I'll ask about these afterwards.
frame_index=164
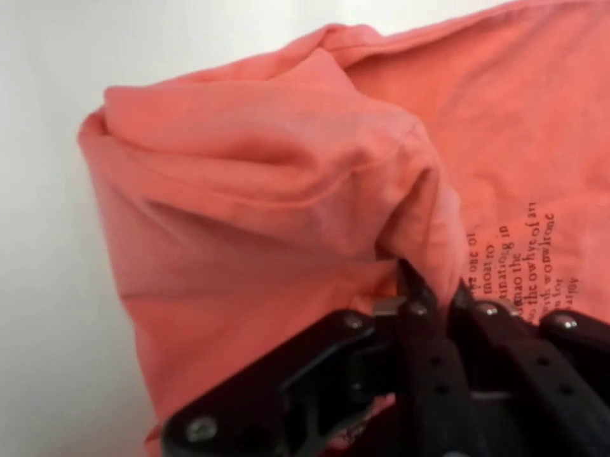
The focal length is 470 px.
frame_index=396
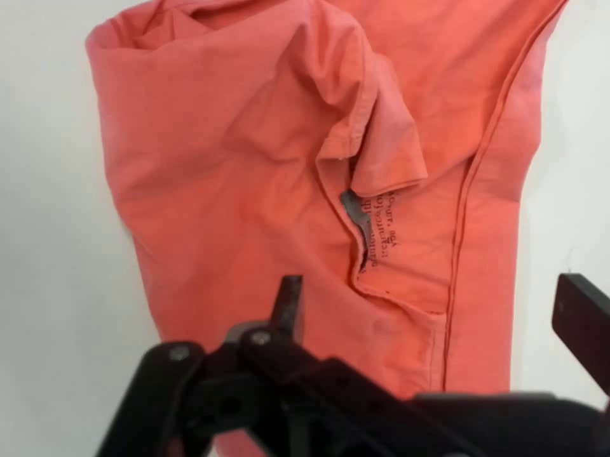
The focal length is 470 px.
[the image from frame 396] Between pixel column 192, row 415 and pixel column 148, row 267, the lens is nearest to pixel column 192, row 415.
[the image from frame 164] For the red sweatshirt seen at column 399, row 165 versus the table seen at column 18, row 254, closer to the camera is the red sweatshirt.
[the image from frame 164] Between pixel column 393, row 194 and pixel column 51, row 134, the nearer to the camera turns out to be pixel column 393, row 194.
